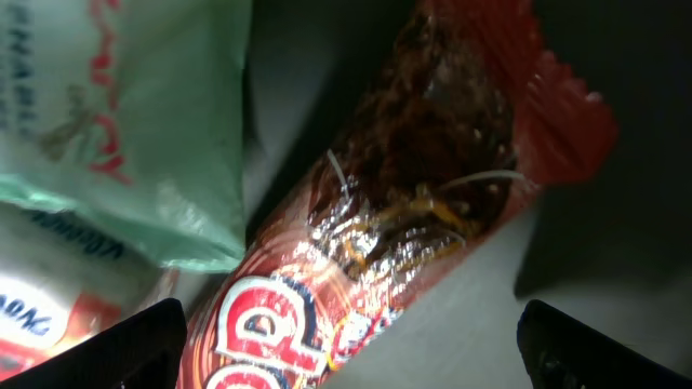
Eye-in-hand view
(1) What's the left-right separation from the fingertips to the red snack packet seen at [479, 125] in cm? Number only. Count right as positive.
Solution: 2.6
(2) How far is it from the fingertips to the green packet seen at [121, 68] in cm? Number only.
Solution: 7.6
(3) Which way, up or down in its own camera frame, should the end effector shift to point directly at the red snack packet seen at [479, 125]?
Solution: up
